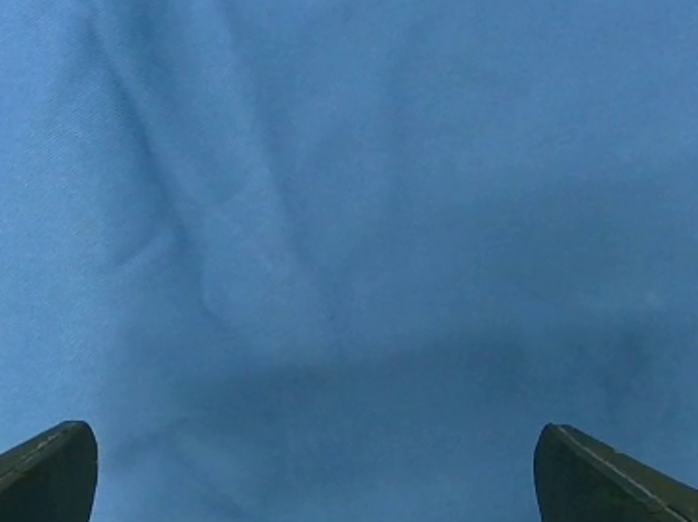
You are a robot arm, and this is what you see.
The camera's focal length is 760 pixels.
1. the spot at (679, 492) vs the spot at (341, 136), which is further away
spot at (341, 136)
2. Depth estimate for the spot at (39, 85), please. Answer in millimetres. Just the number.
204
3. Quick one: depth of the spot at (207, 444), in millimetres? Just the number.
224
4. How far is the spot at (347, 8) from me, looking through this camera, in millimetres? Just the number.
225
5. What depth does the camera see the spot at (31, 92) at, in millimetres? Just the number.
204
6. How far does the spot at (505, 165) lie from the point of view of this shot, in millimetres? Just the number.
225
